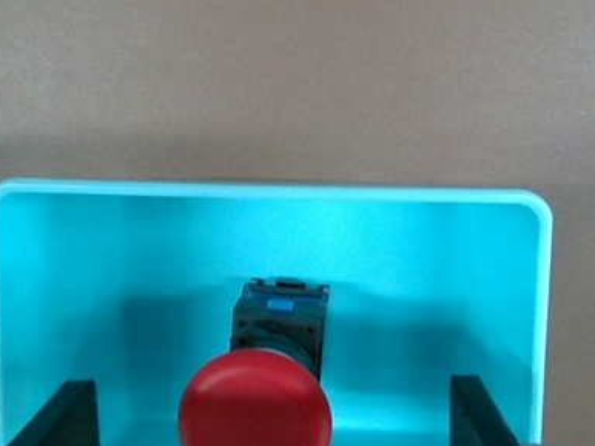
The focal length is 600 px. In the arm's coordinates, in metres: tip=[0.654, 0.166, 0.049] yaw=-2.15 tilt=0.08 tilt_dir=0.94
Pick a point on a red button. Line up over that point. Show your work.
Red button: pixel (256, 423)
Going straight down, the gripper lands at: (277, 391)
Error right in the image ≈ -0.003 m
Error up in the image ≈ 0.001 m
Image right, in the arm's axes = (cos(yaw), sin(yaw)) = (cos(-2.15), sin(-2.15)) = (-0.547, -0.837)
Image up, in the arm's axes = (-sin(yaw), cos(yaw)) = (0.837, -0.547)
Move = error right × image right + error up × image up = -0.003 × (-0.547, -0.837) + 0.001 × (0.837, -0.547) = (0.002, 0.002) m
Goal = tip + move = (0.654, 0.166) + (0.002, 0.002) = (0.656, 0.168) m
Distance to move = √(0.002² + 0.002²) = 0.003 m
Lined up before the move (within 0.02 m)? 0.003 < 0.02, so yes
